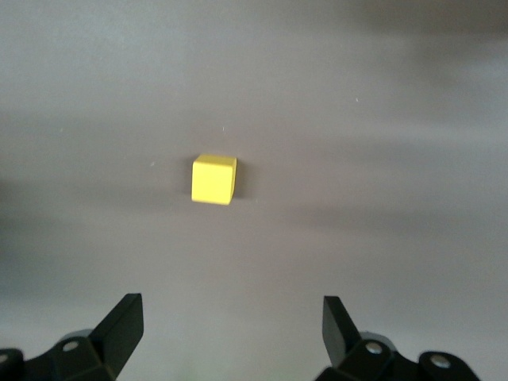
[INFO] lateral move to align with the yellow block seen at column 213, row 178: 3.9 cm to the left.
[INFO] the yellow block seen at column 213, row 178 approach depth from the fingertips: 22.1 cm.
